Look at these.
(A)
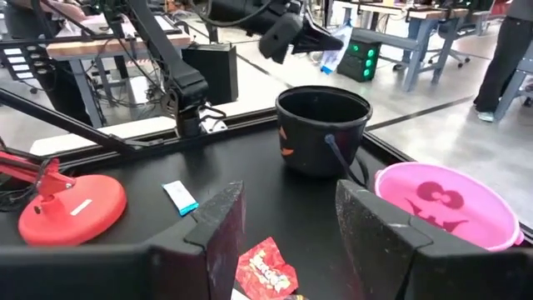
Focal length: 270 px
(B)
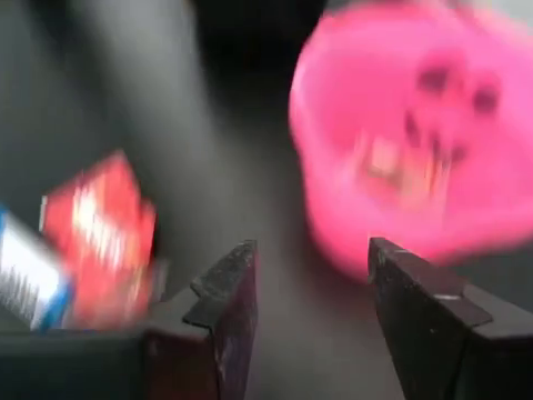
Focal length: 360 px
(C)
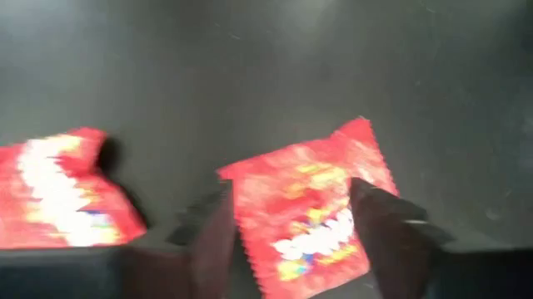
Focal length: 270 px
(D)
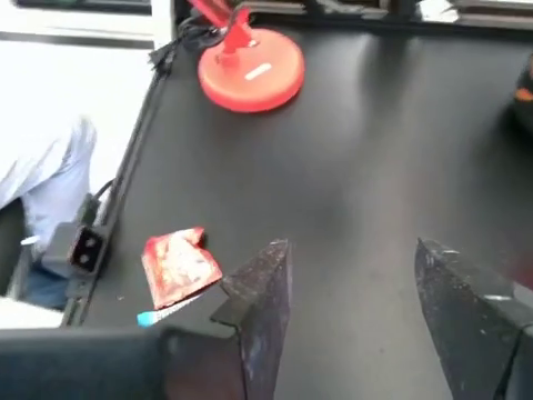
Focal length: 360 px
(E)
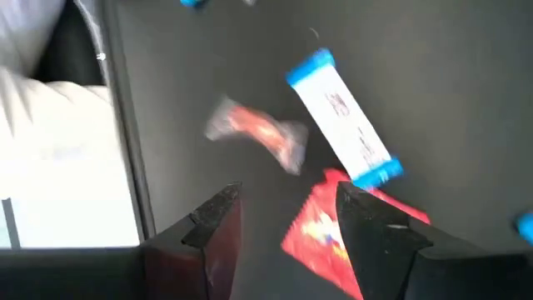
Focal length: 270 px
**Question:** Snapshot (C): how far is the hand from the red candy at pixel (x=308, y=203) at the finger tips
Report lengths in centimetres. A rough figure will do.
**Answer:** 3 cm

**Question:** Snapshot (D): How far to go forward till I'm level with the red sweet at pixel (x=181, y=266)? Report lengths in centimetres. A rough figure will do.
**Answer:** 23 cm

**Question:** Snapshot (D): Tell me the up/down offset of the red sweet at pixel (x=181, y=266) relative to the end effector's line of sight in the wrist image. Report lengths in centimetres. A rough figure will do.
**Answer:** 15 cm down

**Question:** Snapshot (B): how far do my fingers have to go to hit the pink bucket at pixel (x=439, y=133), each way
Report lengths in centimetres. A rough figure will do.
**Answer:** 11 cm to the right, then 1 cm up, then 17 cm forward

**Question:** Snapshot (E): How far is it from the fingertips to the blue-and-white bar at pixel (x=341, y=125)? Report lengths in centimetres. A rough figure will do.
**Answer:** 9 cm

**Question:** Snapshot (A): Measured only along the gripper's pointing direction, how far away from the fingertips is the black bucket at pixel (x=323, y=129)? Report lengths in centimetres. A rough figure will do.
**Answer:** 32 cm

